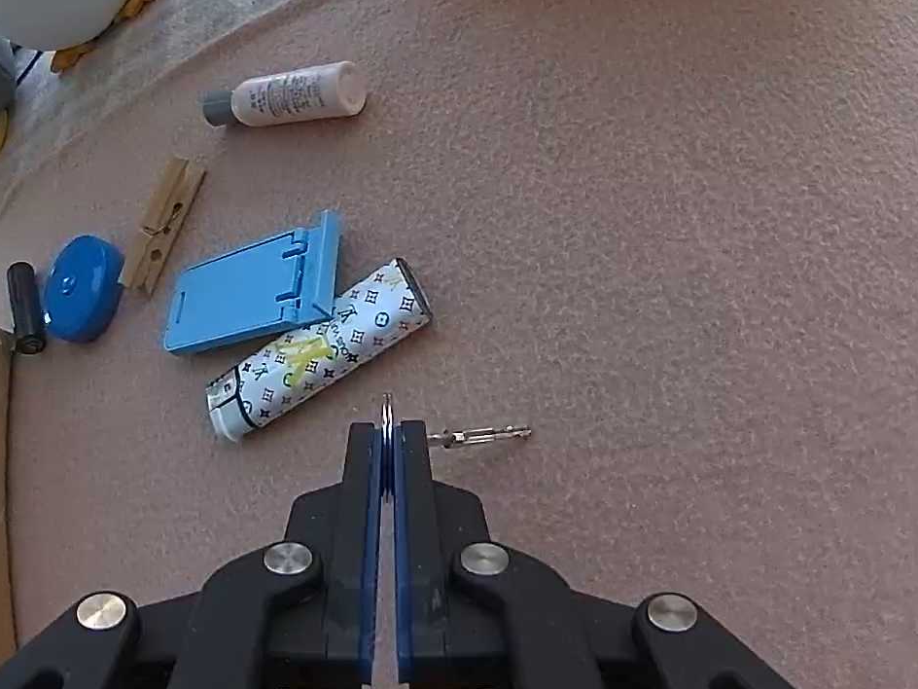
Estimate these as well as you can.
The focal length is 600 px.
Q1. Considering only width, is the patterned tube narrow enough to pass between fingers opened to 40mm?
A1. yes

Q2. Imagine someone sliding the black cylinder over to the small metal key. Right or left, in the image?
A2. right

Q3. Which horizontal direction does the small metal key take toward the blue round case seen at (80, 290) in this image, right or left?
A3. left

